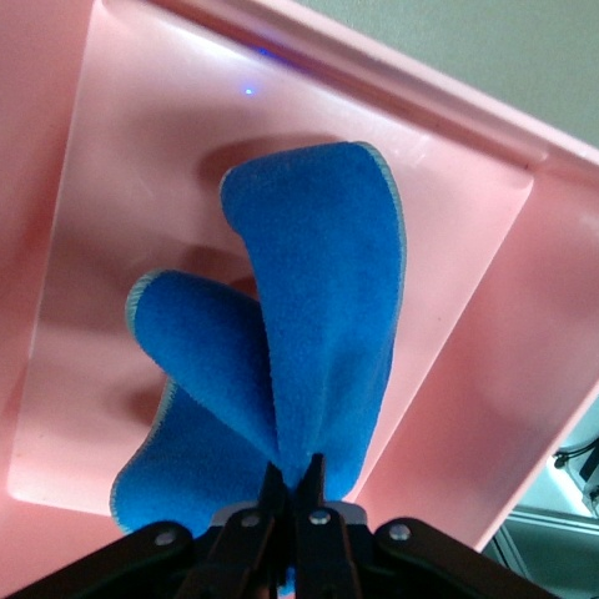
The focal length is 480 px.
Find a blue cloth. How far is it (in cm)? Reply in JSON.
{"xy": [278, 379], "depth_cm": 14.6}
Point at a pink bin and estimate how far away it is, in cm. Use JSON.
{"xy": [549, 250], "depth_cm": 22.5}
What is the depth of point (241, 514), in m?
0.118
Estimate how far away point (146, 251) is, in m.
0.238
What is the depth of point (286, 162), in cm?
17.6
